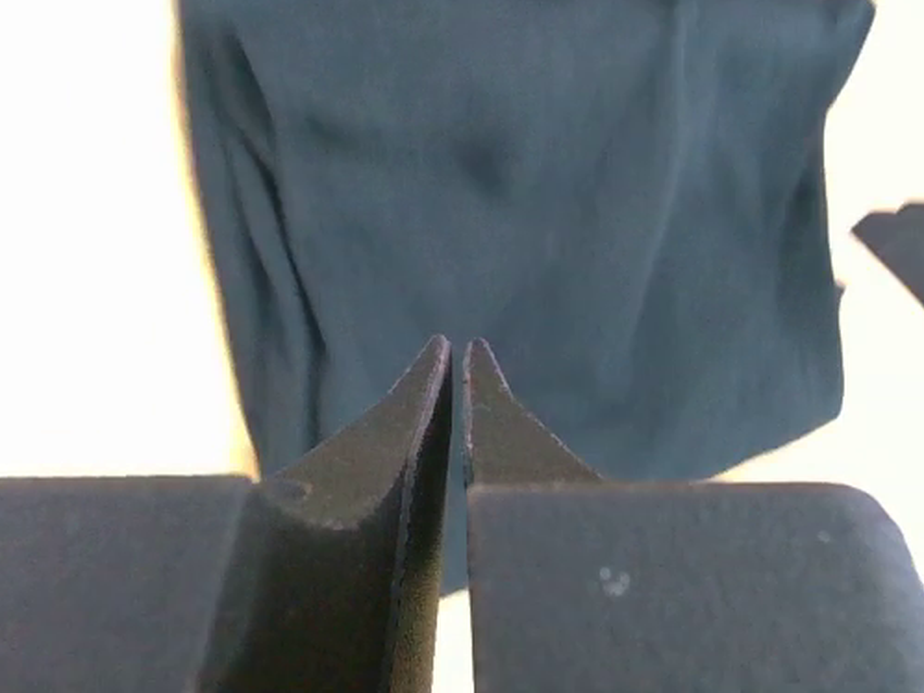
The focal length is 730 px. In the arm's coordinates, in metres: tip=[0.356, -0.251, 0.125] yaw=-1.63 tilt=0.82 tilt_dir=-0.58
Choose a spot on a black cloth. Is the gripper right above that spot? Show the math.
Black cloth: pixel (511, 112)
Where the gripper would land: (339, 281)
Offset right in the picture ~ 0.053 m
Offset up in the picture ~ 0.051 m
Picture right, in the arm's axes = (cos(yaw), sin(yaw)) = (cos(-1.63), sin(-1.63)) = (-0.059, -0.998)
Picture up, in the arm's axes = (-sin(yaw), cos(yaw)) = (0.998, -0.059)
Move = offset right * picture right + offset up * picture up = 0.053 * (-0.059, -0.998) + 0.051 * (0.998, -0.059) = (0.048, -0.056) m
New position = tip + move = (0.356, -0.251) + (0.048, -0.056) = (0.404, -0.307) m
Distance to move = sqrt(0.048**2 + (-0.056)**2) = 0.074 m
Lined up (within 0.02 m)? 0.074 >= 0.02, so no
